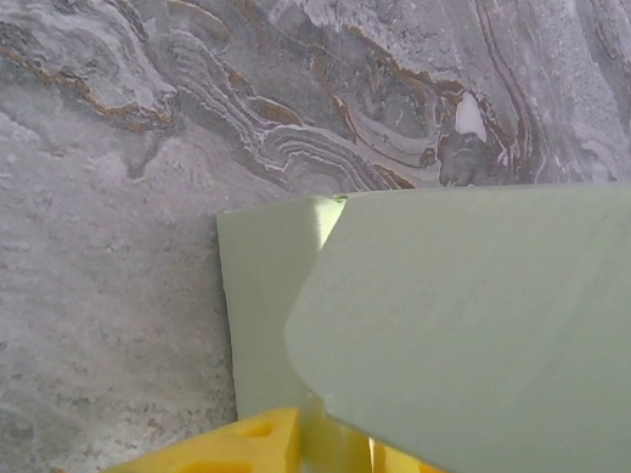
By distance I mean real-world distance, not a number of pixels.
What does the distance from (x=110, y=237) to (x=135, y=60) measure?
0.040m

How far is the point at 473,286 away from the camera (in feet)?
0.215

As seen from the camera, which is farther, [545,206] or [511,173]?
[511,173]

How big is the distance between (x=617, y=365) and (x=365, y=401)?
0.033m

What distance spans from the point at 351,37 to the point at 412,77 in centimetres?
3.0

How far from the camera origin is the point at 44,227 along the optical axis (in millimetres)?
94

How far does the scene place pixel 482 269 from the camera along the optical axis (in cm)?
6.6

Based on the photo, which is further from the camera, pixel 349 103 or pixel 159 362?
pixel 349 103

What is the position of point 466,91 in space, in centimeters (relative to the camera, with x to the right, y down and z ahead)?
(5.9, -5.7, 18.8)

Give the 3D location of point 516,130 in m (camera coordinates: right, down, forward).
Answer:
(0.090, -0.047, 0.212)

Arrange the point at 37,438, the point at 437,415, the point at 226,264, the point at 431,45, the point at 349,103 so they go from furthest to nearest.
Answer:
the point at 431,45 > the point at 349,103 > the point at 226,264 > the point at 37,438 > the point at 437,415

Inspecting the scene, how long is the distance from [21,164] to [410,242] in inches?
2.92

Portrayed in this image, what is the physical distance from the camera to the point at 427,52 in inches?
6.83

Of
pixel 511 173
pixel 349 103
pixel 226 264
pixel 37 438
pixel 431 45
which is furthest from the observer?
pixel 511 173

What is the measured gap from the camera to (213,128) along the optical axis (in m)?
0.118

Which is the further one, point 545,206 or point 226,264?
point 226,264

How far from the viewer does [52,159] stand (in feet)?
0.312

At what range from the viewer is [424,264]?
0.237 feet

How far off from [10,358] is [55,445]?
0.019m

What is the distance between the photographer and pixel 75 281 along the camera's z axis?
0.317 feet

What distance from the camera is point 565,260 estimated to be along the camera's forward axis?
0.196 feet

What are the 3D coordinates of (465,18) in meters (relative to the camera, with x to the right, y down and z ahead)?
(0.059, -0.086, 0.190)

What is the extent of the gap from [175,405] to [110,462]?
0.017m
